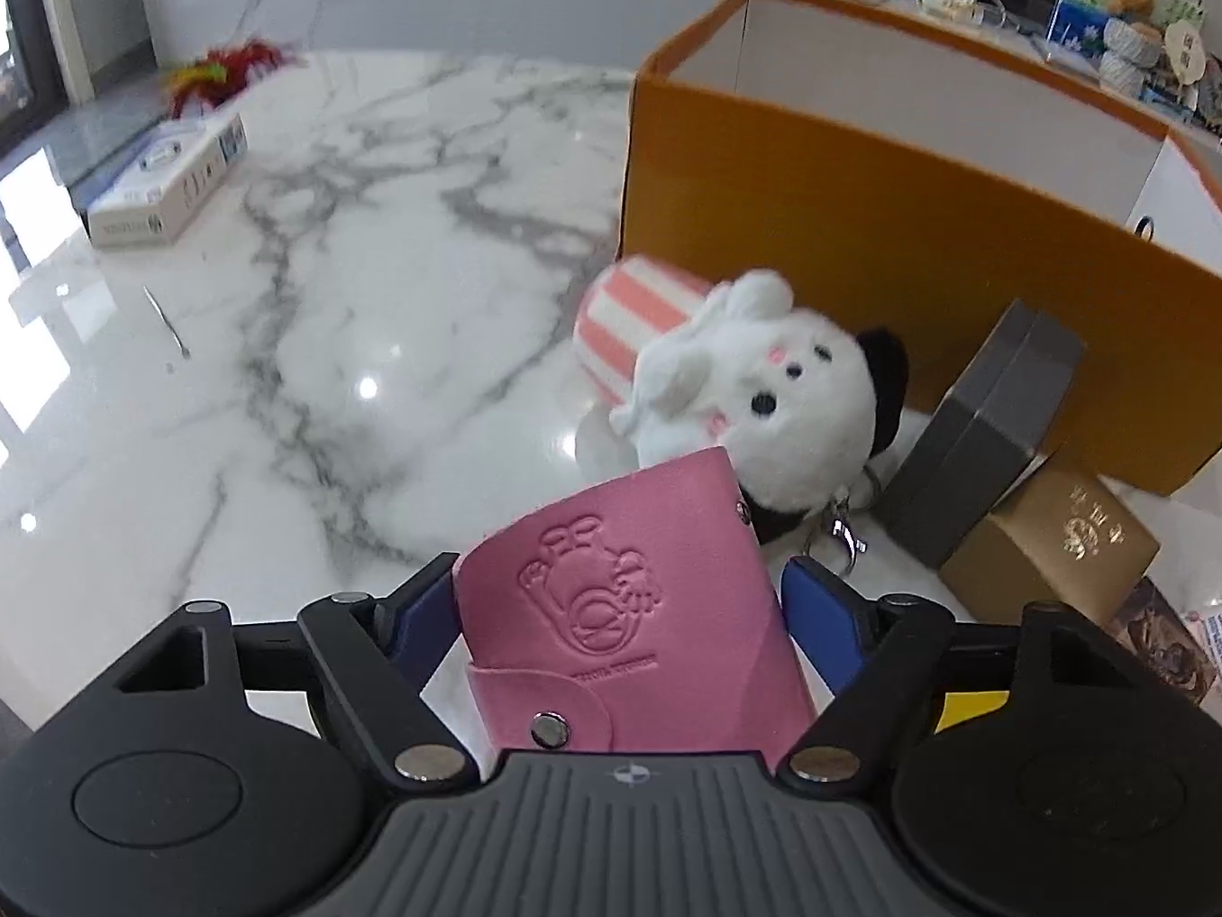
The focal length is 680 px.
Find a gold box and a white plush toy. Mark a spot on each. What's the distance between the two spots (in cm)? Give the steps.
Gold box: pixel (1055, 549), depth ≈ 18.4 cm
White plush toy: pixel (753, 382), depth ≈ 19.8 cm
Offset in the image plane ≈ 11.5 cm
Depth offset = 19.8 − 18.4 = 1.4 cm
Total distance = √(offset in the image plane² + depth offset²) = √(11.5² + 1.4²) = 11.6 cm
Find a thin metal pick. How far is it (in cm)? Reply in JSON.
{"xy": [165, 320], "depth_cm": 29.1}
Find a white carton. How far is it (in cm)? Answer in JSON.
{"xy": [168, 179], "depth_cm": 32.8}
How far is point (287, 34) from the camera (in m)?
1.523
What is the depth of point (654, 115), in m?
0.226
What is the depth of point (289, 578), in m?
0.211
